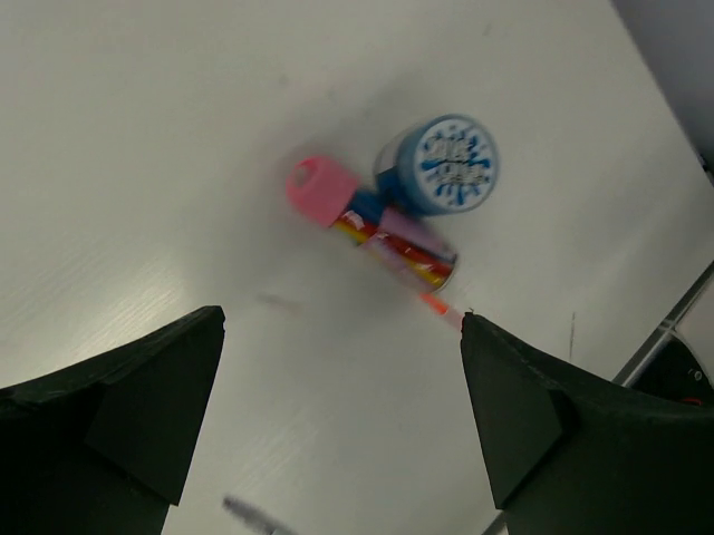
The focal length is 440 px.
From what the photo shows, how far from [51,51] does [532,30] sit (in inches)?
14.23

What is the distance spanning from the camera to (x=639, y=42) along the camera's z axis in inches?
17.06

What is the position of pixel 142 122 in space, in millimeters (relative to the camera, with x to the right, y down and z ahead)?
(-142, -99, 288)

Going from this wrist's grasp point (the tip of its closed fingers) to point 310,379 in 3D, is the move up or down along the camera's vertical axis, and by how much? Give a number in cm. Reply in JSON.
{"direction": "down", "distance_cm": 6.6}

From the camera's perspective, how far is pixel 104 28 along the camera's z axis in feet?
0.913

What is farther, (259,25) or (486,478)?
(486,478)

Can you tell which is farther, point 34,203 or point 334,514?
point 334,514

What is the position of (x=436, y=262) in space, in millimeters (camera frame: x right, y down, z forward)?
(56, -6, 311)

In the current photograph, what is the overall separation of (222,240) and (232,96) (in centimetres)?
10.0

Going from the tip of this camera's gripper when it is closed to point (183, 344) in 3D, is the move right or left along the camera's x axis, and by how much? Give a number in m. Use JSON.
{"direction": "left", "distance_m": 0.041}

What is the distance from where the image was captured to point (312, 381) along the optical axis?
13.20 inches

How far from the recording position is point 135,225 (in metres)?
0.291

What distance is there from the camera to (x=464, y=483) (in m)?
0.384

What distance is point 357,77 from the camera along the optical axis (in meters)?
0.329

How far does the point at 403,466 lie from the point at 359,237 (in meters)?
0.199

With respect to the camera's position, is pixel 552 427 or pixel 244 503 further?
pixel 244 503

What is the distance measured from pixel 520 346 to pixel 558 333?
0.331 m

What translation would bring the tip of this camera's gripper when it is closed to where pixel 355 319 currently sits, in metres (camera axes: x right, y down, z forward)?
(0.005, 0.020, 0.192)

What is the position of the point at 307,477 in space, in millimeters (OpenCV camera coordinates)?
(-39, 161, 340)

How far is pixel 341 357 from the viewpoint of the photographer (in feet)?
1.118

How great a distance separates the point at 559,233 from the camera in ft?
1.291

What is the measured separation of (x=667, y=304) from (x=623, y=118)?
193 millimetres

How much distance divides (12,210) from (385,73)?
0.270 meters

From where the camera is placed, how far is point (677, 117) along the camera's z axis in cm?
45.3

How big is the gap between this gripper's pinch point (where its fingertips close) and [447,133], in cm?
17.8

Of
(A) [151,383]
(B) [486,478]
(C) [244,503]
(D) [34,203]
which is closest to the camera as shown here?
(A) [151,383]

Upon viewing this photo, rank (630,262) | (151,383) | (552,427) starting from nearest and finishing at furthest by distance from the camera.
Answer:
1. (552,427)
2. (151,383)
3. (630,262)
